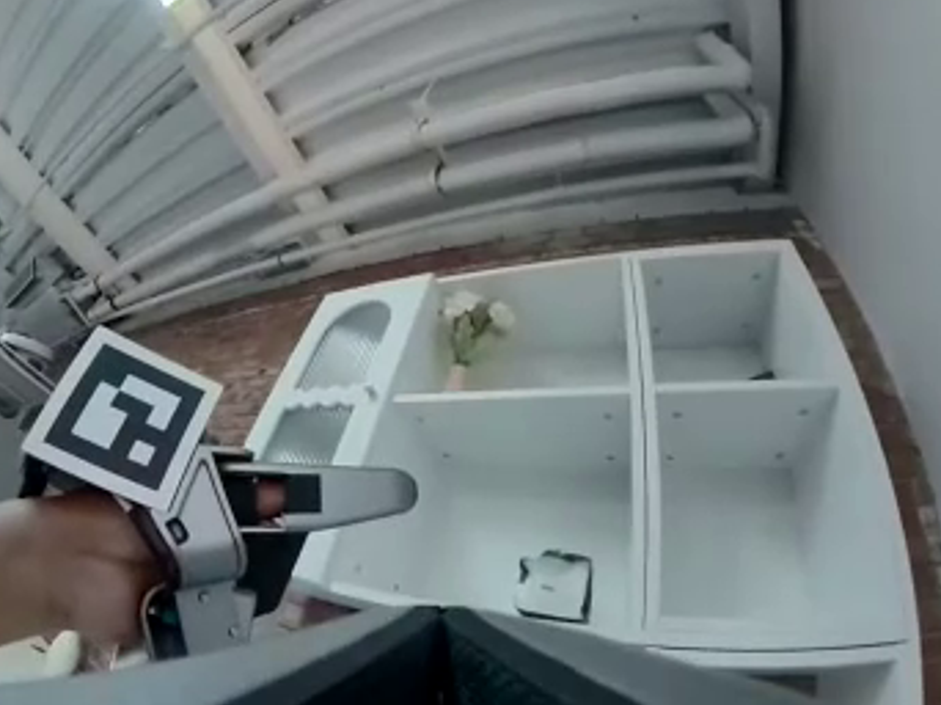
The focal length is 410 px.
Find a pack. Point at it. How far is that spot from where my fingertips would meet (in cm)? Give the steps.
Where the fingertips would meet: at (420, 587), depth ~ 10.7 cm
Pack: at (554, 585), depth ~ 44.3 cm
Ahead = object depth - fingertip depth = 44.3 - 10.7 = 33.6 cm
Right of the fingertips ~ 13.0 cm
Down from the fingertips ~ 16.8 cm
Straight-line distance = sqrt(ahead**2 + right**2 + down**2) = sqrt(33.6**2 + 13.0**2 + 16.8**2) = 39.8 cm
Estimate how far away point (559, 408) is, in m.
0.653
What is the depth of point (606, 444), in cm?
70.0
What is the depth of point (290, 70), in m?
1.482
